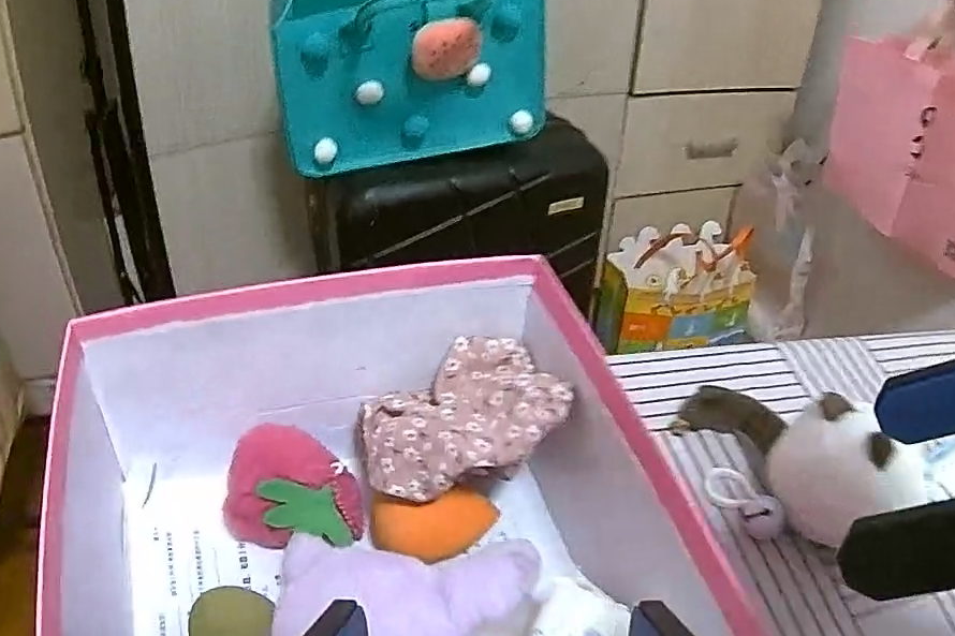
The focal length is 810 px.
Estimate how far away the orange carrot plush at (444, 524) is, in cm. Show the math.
Real size: about 5.4 cm
Endpoints: (370, 531), (498, 519)
Apparent size = sqrt((498 - 370)^2 + (531 - 519)^2) = 129 px
Distance = focal length * real size / apparent size = 810 * 5.4 / 129 = 33.9 cm
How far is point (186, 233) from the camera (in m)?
1.01
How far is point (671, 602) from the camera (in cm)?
26.7
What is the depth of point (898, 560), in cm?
13.7
